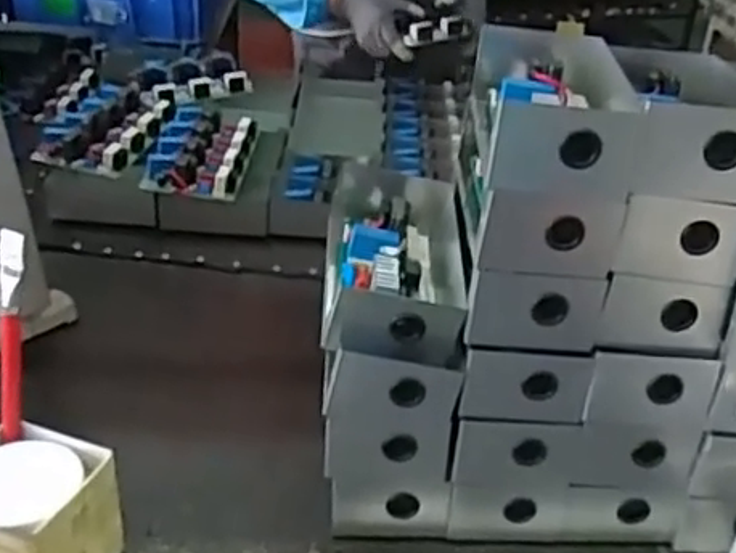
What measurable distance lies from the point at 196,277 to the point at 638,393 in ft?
2.160

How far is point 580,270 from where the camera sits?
731 millimetres

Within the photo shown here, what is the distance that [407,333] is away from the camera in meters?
0.760

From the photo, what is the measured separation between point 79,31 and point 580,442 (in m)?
1.542

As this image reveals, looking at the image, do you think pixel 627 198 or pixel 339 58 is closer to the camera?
pixel 627 198

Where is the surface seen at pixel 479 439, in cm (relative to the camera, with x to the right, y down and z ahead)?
(9.5, 13.9, 79.8)

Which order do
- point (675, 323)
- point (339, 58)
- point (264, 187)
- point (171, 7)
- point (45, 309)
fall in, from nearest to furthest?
point (675, 323)
point (45, 309)
point (264, 187)
point (339, 58)
point (171, 7)

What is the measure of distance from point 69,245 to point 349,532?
64.0 cm

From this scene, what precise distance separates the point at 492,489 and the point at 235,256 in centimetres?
59.1

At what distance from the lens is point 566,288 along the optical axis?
29.00 inches

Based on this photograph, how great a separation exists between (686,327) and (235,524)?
434 millimetres

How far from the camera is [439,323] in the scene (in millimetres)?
775

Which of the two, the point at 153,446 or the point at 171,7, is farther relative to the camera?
the point at 171,7

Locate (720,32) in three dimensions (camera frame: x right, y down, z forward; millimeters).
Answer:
(998, -689, 2619)

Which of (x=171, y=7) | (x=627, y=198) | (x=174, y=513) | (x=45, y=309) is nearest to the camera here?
(x=627, y=198)

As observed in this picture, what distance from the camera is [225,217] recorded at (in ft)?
4.277

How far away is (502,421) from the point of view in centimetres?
79.0

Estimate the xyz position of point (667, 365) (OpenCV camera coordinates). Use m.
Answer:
(0.252, 0.075, 0.782)

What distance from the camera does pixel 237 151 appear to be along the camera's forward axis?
4.487 ft

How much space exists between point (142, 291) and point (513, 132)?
680 mm

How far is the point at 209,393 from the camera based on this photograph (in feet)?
3.306

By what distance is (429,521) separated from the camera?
84.8 cm

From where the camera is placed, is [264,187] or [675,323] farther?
[264,187]
